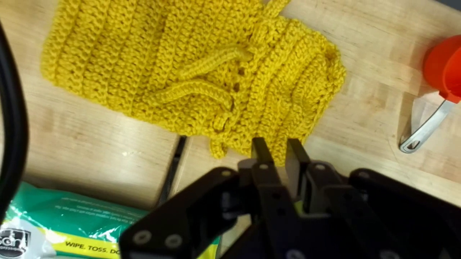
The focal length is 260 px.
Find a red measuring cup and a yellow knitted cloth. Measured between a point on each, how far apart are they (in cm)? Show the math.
Red measuring cup: pixel (442, 62), depth ≈ 26.6 cm
Yellow knitted cloth: pixel (210, 67), depth ≈ 24.7 cm
Difference in the image plane ≈ 23.2 cm
Depth difference = 26.6 − 24.7 = 1.9 cm
Straight-line distance = √(difference in the image plane² + depth difference²) = √(23.2² + 1.9²) = 23.3 cm
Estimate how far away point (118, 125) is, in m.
0.28
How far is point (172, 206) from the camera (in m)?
0.10
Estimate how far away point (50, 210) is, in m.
0.25
